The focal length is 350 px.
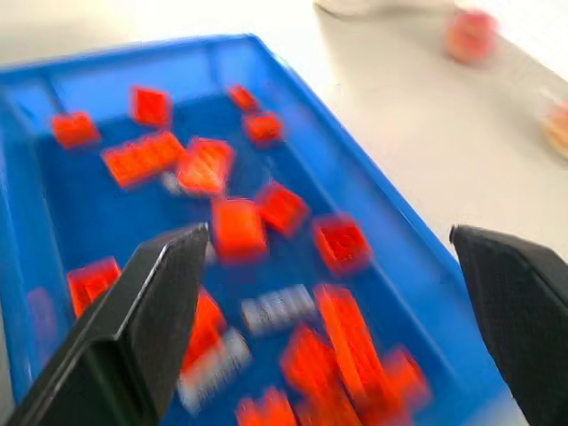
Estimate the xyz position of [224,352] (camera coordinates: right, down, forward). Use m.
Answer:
(-0.032, 0.081, 0.202)

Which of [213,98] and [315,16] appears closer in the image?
[213,98]

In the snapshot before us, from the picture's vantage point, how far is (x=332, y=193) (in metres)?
0.276

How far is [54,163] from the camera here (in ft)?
0.905

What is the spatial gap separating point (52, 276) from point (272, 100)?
0.754 ft

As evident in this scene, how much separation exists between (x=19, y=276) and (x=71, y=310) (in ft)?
0.133

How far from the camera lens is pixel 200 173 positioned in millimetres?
273

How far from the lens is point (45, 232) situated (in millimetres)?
233

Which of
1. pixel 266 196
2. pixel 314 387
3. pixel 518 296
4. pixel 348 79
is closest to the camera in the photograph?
pixel 518 296

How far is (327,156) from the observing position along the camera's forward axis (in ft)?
0.935

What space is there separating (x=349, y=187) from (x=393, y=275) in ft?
0.240

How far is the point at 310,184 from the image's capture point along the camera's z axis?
0.286 metres

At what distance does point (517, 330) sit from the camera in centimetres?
7.3

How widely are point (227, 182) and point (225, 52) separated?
12.5 centimetres

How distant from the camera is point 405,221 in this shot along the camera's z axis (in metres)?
0.233

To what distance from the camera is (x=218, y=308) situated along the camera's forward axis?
21.9 cm

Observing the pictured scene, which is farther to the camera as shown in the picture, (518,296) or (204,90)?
(204,90)

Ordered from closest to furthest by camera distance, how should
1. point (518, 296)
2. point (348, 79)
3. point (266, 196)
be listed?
point (518, 296), point (266, 196), point (348, 79)

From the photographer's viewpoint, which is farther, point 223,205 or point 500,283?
point 223,205

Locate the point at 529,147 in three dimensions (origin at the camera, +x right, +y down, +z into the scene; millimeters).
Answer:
(278, -72, 385)

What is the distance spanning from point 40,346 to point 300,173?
20.8 cm

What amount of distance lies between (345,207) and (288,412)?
0.145 m

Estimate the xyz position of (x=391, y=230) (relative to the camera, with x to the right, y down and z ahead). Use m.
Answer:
(0.077, 0.012, 0.241)
